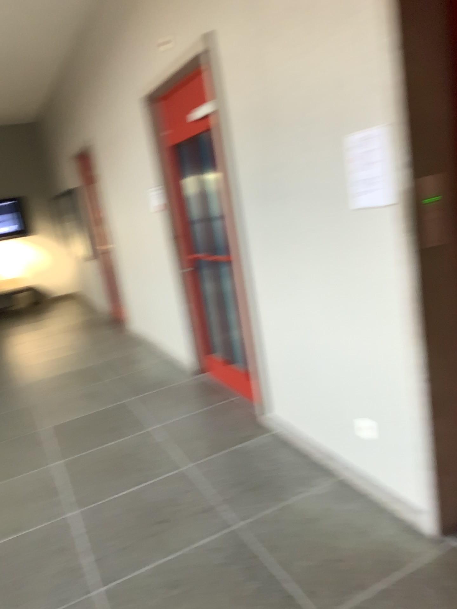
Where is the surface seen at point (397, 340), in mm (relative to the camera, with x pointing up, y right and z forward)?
(-159, 712, 2133)

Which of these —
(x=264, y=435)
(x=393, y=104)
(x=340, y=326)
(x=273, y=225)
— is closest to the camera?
(x=393, y=104)

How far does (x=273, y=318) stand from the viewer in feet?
10.1

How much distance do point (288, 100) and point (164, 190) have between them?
6.97ft

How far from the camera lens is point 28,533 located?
8.65ft

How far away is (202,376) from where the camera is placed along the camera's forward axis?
14.6 ft

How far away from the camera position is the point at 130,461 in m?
3.18

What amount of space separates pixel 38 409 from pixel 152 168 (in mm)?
2330

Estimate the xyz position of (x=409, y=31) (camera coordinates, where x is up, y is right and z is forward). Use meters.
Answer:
(0.92, 0.61, 1.71)

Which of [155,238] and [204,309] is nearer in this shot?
[204,309]

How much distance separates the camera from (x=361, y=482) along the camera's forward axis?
2.56 meters

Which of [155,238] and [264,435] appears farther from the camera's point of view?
[155,238]

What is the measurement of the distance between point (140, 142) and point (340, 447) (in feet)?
10.6

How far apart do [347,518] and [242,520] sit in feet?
1.63

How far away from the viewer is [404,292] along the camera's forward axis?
6.64ft

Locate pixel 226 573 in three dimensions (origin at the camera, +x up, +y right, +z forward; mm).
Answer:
(-1142, -14, 2123)

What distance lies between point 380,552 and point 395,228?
1344mm

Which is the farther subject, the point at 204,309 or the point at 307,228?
the point at 204,309

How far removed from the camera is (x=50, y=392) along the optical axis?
4734 millimetres

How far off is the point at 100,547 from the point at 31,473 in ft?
3.48

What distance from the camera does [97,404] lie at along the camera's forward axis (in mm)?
4227

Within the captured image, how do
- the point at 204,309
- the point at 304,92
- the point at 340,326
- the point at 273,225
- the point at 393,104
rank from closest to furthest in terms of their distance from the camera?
the point at 393,104
the point at 304,92
the point at 340,326
the point at 273,225
the point at 204,309

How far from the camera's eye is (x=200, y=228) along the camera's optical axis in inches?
164
